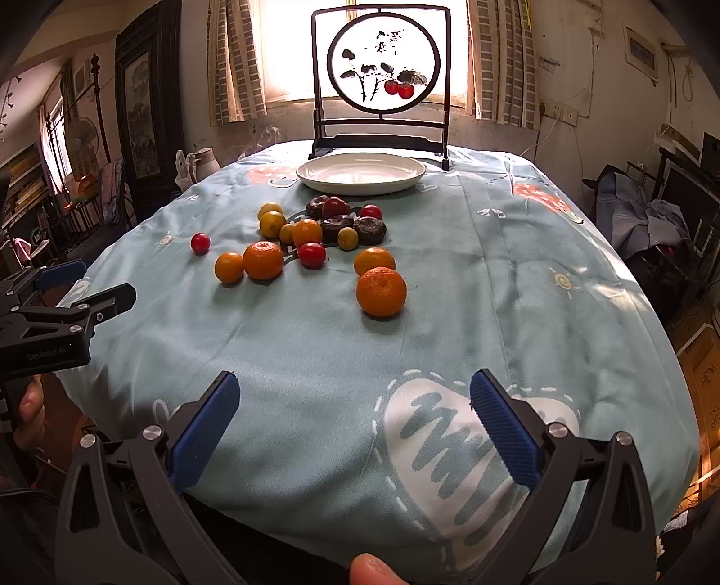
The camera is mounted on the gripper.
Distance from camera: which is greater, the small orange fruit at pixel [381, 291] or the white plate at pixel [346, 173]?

The white plate.

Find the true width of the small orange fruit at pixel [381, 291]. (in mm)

Approximately 44 millimetres.

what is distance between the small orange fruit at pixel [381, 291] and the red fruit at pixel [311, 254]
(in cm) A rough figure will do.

Approximately 11 centimetres.

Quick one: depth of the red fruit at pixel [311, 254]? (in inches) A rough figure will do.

Approximately 12 inches.

